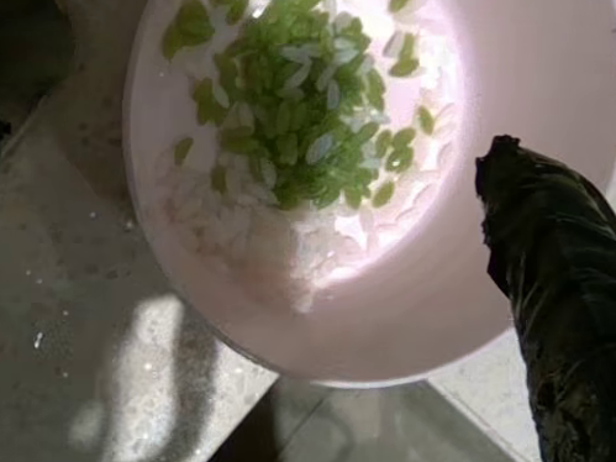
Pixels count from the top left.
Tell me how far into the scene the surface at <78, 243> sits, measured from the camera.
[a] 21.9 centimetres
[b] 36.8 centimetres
[a] 21.9 centimetres

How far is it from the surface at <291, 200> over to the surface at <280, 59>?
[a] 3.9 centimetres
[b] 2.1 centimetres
[a] 3.9 centimetres

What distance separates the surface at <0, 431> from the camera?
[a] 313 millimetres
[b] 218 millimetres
[b] 218 millimetres

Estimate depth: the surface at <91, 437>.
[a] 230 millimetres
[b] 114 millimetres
[a] 230 millimetres

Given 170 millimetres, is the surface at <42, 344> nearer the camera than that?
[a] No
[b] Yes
[a] No

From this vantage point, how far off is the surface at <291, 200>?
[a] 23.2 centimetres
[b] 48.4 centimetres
[a] 23.2 centimetres

